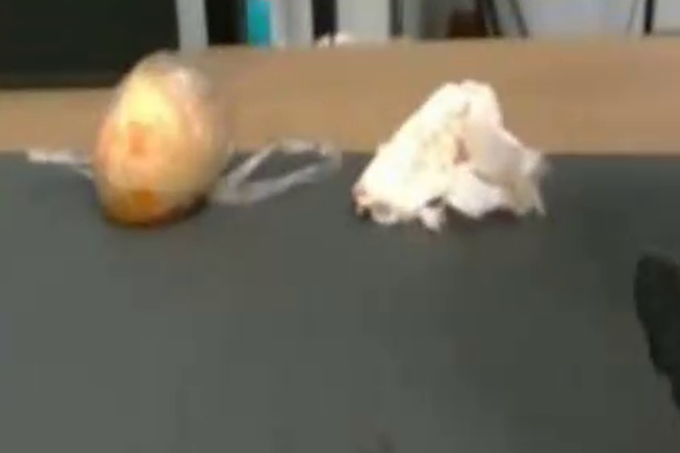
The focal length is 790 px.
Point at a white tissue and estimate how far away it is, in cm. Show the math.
Position in the image: (452, 157)
Edge pixels: (368, 167), (522, 144)
Span in pixels = √((522 - 368)² + (167 - 144)²) = 156 px
Real span ≈ 8.2 cm
Depth = focal length × real span / span in pixels = 790 × 8.2 / 156 = 41.5 cm
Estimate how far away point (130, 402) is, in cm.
32.4
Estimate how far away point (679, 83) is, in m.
0.561
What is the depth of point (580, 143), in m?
0.487
